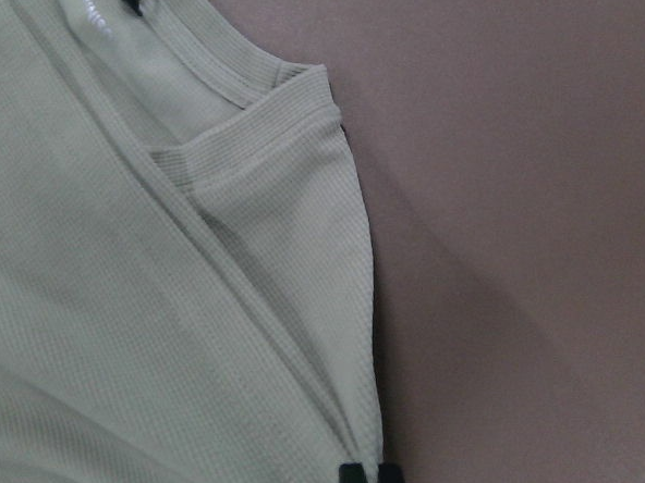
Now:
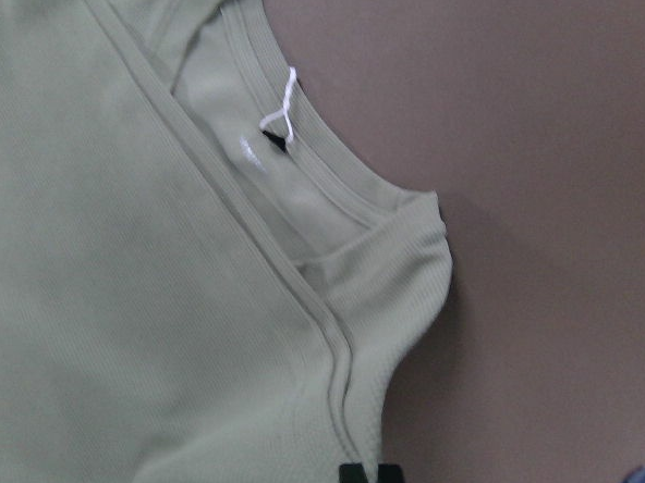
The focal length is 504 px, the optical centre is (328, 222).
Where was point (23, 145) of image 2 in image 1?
out of view
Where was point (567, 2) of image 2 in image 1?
out of view
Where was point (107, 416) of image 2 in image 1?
out of view
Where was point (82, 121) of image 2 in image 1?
out of view
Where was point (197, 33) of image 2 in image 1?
out of view
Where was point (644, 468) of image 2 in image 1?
out of view
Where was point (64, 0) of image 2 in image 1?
out of view
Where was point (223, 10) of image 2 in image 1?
out of view
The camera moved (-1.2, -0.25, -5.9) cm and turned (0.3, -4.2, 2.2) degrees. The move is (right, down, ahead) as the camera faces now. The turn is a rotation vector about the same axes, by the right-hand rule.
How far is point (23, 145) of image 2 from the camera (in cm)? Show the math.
Same point in image 1: out of view, so can't triangulate
Depth: about 30.5 cm
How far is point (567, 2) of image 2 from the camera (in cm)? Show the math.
Same point in image 1: out of view, so can't triangulate
Depth: about 26.0 cm
